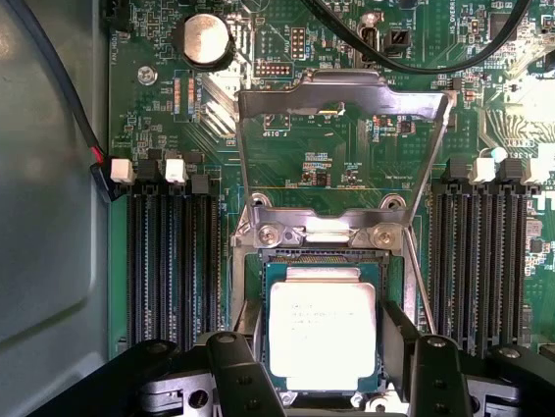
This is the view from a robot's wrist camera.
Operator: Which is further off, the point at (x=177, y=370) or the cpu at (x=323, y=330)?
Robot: The cpu at (x=323, y=330) sits farther back.
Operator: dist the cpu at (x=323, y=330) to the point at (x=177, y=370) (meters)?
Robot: 0.056 m
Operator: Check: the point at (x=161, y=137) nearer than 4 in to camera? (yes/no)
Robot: No.
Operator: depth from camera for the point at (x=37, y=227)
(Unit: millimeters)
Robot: I'd say 122 mm.
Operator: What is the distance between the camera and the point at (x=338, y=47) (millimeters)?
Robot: Roughly 157 mm.
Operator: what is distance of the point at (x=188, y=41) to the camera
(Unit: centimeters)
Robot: Estimated at 15.5 cm.
